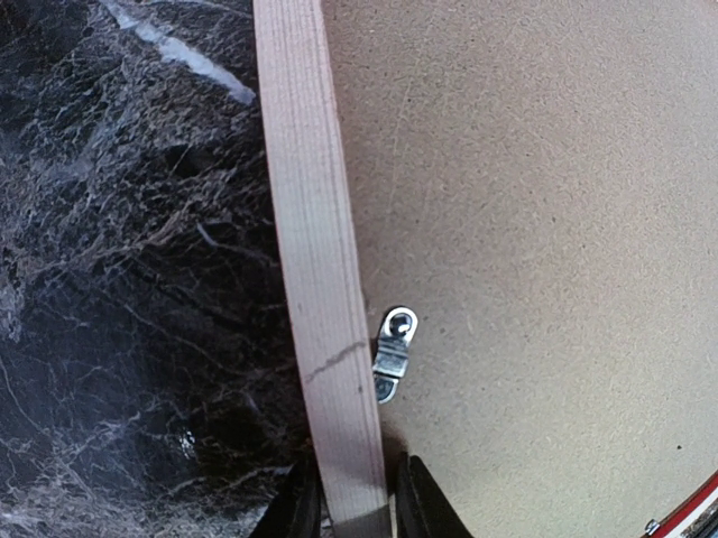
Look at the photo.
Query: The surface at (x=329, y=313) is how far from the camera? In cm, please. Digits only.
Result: 8.2
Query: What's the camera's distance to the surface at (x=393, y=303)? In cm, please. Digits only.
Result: 9.4
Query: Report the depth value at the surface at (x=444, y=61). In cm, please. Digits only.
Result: 9.0
